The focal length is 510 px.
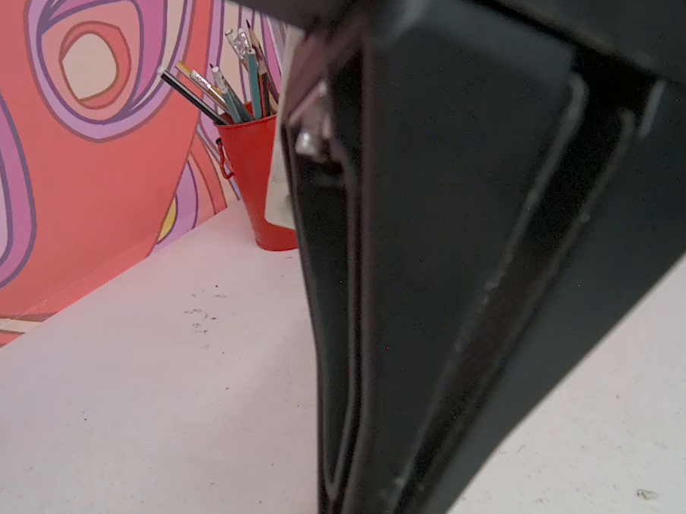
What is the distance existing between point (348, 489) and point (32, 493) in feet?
1.05

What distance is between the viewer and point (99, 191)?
58.2 cm

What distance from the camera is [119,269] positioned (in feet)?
1.98

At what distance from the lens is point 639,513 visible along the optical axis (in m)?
0.20

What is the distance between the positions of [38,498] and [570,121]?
1.160ft

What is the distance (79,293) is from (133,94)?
21.4 centimetres

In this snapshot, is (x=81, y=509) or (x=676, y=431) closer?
(x=676, y=431)

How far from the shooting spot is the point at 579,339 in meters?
0.06

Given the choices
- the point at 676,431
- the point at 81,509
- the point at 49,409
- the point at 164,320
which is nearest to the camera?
the point at 676,431

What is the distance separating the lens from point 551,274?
59mm

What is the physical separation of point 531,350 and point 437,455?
0.02m

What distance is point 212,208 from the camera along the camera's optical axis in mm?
688

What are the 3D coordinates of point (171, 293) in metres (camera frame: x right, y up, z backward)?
(-0.160, -0.035, -0.493)

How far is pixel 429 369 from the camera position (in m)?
0.06

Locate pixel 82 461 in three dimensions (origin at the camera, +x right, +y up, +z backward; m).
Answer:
(-0.164, -0.122, -0.319)

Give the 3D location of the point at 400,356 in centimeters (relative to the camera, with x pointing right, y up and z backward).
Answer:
(0.7, -1.1, -6.0)

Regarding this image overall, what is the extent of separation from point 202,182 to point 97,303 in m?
0.22

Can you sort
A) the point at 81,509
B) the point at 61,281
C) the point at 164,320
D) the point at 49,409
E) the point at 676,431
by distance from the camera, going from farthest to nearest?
the point at 61,281
the point at 164,320
the point at 49,409
the point at 81,509
the point at 676,431

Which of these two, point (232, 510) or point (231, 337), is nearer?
point (232, 510)

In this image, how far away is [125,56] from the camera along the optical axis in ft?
1.96

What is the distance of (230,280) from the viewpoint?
483 mm
